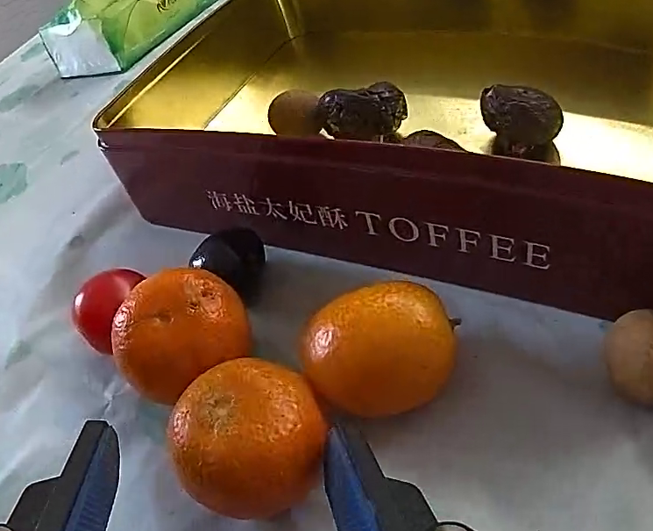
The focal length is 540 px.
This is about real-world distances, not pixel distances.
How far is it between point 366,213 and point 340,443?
3.08 inches

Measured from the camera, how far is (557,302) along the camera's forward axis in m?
0.153

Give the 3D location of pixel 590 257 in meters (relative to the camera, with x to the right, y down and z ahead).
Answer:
(0.073, -0.003, 0.136)

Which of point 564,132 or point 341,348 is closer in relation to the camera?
point 341,348

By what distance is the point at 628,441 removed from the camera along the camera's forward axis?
12.1 cm

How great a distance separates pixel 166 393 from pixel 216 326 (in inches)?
0.97

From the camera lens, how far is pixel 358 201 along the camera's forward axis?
163mm

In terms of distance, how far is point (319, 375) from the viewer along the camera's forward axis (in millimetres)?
133

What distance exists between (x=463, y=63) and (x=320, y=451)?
0.216m

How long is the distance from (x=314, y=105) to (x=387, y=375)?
0.136m

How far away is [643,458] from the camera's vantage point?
0.117 meters

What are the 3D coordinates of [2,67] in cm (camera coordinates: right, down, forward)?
(-37.4, -24.7, 52.9)

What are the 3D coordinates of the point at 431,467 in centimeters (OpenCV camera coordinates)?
(2.9, 5.1, 13.1)

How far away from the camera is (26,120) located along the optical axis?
0.374 meters

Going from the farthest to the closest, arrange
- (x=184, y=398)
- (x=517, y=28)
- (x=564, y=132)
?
(x=517, y=28) → (x=564, y=132) → (x=184, y=398)

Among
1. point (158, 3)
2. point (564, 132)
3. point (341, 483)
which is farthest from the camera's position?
point (158, 3)

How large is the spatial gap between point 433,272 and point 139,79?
156 mm

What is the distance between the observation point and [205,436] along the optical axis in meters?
0.120

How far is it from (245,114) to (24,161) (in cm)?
16.8

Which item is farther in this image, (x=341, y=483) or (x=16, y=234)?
(x=16, y=234)

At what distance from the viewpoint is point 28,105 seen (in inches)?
15.72

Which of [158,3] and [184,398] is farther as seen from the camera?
[158,3]

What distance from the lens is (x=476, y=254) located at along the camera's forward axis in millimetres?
156
